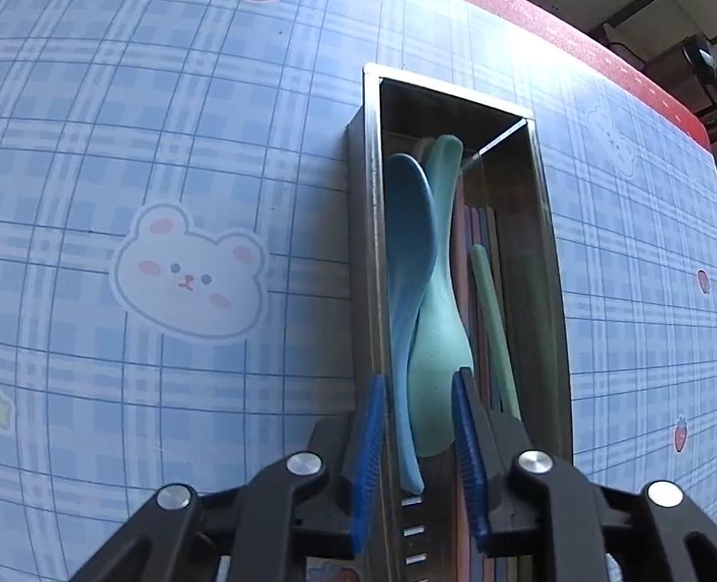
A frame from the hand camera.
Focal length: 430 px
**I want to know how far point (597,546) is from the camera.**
It's roughly 52 millimeters from the lens.

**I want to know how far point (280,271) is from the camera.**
It's roughly 183 millimeters from the lens.

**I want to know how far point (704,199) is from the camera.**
It's roughly 357 millimeters from the lens.

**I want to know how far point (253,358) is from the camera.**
It's roughly 172 millimeters from the lens.

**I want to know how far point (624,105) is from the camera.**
It's roughly 320 millimeters from the lens.

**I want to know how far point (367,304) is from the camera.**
It's roughly 152 millimeters from the lens.

